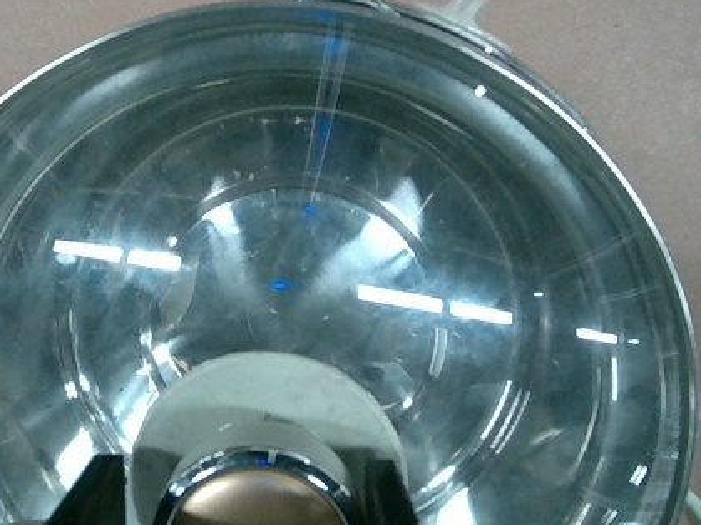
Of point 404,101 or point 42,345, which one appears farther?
point 42,345

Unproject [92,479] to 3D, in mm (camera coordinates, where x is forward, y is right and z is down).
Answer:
(137, -57, 48)

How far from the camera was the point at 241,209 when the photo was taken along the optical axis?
22.6 centimetres

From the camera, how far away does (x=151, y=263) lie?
0.730ft

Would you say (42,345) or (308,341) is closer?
(42,345)

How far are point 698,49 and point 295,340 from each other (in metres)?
0.223

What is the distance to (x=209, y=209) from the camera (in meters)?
0.223

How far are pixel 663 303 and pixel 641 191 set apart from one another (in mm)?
149

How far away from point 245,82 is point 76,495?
0.117 m

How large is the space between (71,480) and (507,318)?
0.535 feet

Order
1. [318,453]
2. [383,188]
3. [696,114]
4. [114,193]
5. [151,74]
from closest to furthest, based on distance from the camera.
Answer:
[318,453]
[151,74]
[114,193]
[383,188]
[696,114]

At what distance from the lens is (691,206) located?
317 mm

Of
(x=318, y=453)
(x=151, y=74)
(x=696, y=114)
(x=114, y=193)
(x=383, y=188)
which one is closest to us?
(x=318, y=453)

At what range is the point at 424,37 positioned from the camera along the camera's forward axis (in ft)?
0.555

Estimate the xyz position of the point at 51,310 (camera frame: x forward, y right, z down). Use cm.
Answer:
(20.9, -10.1, 1.6)

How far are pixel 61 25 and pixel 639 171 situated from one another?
10.94 inches

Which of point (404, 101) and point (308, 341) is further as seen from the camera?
point (308, 341)

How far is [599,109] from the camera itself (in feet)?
1.007

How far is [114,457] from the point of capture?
0.152 meters

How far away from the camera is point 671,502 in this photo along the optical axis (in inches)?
7.55

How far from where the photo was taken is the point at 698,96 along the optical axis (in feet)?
1.008

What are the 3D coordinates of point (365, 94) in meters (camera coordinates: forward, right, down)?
(0.188, 0.004, -0.048)
